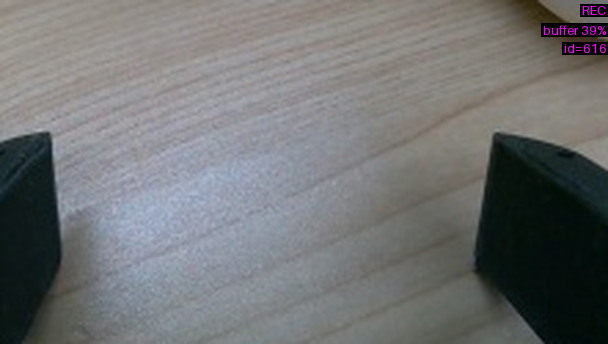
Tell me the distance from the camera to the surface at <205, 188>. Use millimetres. 115 mm.
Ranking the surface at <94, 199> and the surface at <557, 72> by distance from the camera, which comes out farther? The surface at <557, 72>.
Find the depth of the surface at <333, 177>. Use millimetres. 120 mm.
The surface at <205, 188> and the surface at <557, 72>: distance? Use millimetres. 79 mm.
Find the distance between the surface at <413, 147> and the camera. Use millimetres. 124 mm.
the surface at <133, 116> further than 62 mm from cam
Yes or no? Yes.
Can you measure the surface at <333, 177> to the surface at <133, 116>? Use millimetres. 42 mm.
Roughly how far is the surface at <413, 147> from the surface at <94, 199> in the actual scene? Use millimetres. 64 mm.
